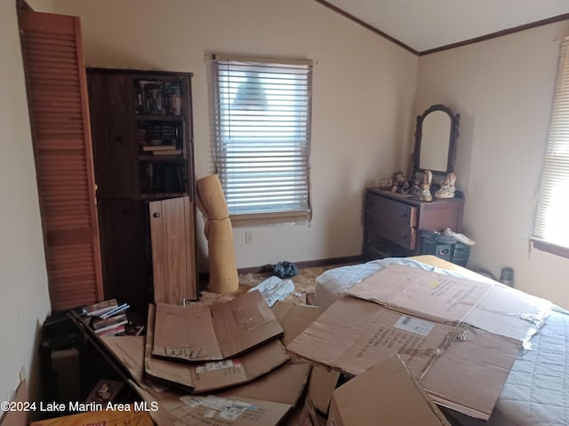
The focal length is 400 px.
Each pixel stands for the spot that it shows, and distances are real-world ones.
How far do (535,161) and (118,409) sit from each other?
3.06 meters

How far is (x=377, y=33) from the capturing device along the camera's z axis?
3826 millimetres

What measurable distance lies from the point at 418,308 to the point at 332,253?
2.69 metres

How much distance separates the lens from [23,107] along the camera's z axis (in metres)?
1.77

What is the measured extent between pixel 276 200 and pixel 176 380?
2.63m

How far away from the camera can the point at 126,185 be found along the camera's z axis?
296 centimetres

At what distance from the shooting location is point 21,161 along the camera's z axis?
66.7 inches

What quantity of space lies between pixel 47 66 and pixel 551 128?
3136 mm

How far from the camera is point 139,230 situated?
3.04m

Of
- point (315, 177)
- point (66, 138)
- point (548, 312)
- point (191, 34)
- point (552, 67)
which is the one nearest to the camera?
point (548, 312)

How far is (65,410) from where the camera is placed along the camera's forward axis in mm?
1531

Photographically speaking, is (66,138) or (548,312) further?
(66,138)

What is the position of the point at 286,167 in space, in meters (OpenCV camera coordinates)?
(0.02, -0.44, 3.78)

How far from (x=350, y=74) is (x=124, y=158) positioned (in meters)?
2.23

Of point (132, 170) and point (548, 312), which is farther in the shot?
point (132, 170)

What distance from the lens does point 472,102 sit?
3406 millimetres

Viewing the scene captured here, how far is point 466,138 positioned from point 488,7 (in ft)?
3.43

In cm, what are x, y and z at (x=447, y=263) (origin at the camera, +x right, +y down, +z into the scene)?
(103, 32, 250)

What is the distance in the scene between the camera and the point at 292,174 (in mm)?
3812

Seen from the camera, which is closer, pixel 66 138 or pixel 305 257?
pixel 66 138

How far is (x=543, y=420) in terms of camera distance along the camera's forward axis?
108 cm

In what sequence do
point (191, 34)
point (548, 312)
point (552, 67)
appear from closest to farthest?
1. point (548, 312)
2. point (552, 67)
3. point (191, 34)

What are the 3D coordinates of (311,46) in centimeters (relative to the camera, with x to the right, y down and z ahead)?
(25, -153, 364)
